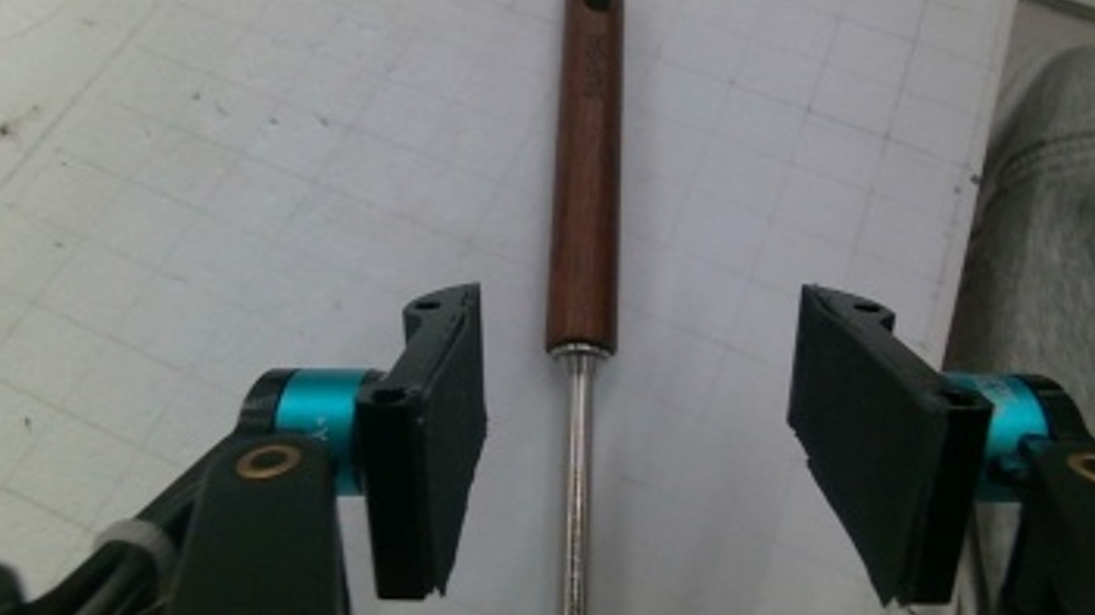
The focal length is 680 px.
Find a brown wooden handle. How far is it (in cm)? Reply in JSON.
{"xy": [581, 288], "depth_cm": 15.9}
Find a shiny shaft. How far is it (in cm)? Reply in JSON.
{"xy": [581, 360], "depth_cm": 16.2}
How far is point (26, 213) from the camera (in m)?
0.180
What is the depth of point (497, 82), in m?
0.200
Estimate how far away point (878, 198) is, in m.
0.187
